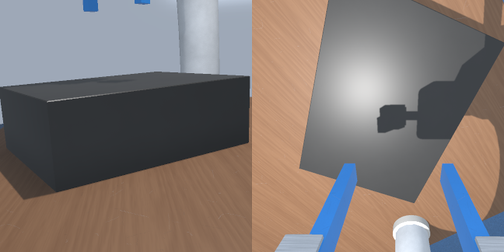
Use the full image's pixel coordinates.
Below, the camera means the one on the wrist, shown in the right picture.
Distance of point x=268, y=65 from the lens? Reply in plain English.
Answer:
The depth is 313 millimeters.
camera to the box located at x=390, y=86 distance pls
Reply in plain English.
Answer:
The depth is 219 millimeters.
From this vantage point, how far off is point x=264, y=95? Reply in plain English.
Answer:
I'd say 333 millimeters.
